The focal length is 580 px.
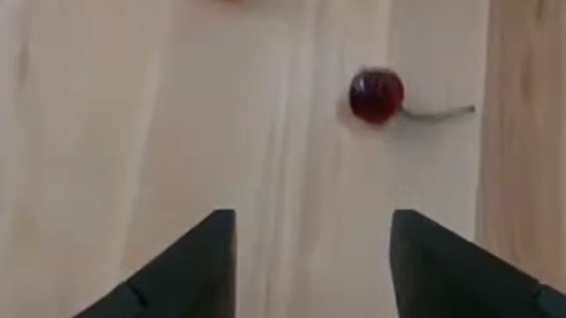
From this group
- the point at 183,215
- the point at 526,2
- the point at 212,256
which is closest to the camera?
the point at 212,256

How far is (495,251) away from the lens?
9.00 inches

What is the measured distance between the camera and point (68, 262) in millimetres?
209

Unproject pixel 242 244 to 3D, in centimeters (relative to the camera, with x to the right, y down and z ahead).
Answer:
(-1.6, 3.2, 21.7)

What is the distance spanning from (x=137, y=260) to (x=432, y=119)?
129mm

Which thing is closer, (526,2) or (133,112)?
(133,112)

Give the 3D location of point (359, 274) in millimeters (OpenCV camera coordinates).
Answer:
(29, 44, 220)

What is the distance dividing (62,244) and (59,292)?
0.017 metres

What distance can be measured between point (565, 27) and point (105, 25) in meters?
0.197

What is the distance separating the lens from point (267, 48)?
0.234 meters

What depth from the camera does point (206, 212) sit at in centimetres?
21.8

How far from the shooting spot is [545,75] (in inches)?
9.72

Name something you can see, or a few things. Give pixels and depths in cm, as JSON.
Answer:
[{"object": "dark cherry", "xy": [377, 96], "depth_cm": 22.2}]

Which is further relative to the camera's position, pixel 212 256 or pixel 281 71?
pixel 281 71

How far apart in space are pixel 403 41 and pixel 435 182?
60 millimetres

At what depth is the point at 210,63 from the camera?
9.06 inches

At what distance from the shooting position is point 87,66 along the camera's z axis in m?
0.224

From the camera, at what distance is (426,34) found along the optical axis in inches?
9.61
